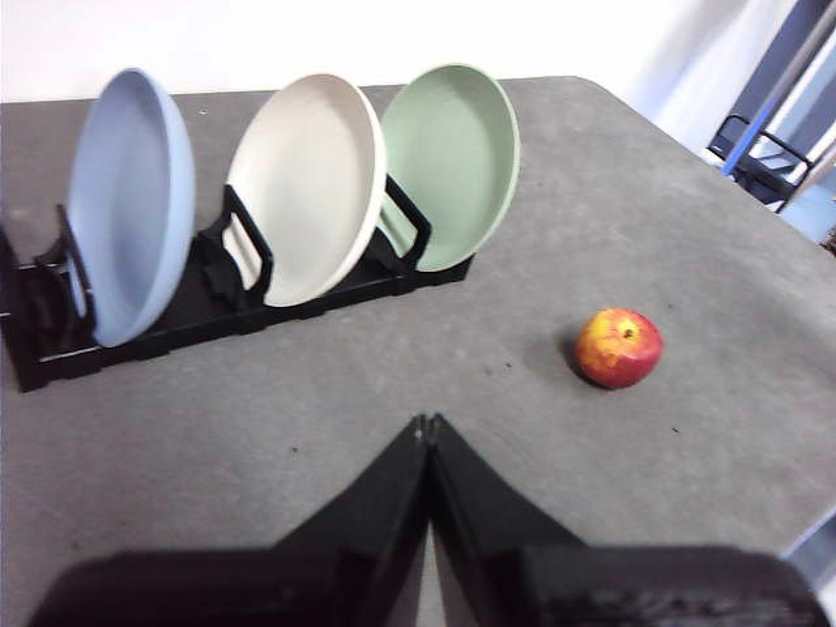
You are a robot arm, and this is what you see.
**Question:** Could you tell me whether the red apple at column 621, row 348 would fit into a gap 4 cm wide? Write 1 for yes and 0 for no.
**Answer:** 0

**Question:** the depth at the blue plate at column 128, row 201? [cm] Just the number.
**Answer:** 46.8

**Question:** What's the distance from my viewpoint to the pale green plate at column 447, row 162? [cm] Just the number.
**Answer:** 59.7

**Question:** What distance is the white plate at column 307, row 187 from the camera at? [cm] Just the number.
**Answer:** 53.9

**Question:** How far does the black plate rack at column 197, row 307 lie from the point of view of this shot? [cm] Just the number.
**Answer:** 51.4

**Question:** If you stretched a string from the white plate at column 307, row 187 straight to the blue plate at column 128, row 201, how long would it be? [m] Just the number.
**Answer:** 0.147

